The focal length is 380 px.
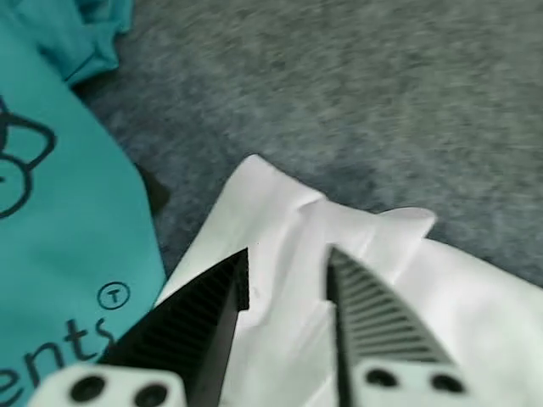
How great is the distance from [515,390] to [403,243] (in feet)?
0.26

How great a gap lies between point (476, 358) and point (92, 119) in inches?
7.41

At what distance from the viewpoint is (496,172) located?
0.18 m

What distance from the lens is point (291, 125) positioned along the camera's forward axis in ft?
0.59

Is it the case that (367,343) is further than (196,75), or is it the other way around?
(196,75)

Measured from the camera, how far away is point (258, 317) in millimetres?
166

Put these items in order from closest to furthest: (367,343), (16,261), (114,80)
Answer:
(367,343) < (16,261) < (114,80)

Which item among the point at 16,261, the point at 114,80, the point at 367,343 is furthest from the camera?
the point at 114,80

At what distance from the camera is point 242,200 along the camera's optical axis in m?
0.17

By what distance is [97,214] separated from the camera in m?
0.14

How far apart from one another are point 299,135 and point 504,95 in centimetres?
9.9

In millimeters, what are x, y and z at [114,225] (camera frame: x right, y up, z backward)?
(-56, -9, -143)

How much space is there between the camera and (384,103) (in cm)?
18.3

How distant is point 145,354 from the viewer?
0.08m

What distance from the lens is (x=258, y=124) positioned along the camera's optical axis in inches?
7.01

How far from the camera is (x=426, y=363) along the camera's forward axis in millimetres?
78

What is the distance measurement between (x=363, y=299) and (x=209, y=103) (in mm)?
113

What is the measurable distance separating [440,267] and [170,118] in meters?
0.14

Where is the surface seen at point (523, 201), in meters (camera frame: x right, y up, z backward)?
(0.125, -0.001, -0.186)

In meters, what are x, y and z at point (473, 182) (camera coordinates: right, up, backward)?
(0.099, 0.008, -0.184)

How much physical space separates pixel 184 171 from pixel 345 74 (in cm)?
8.7
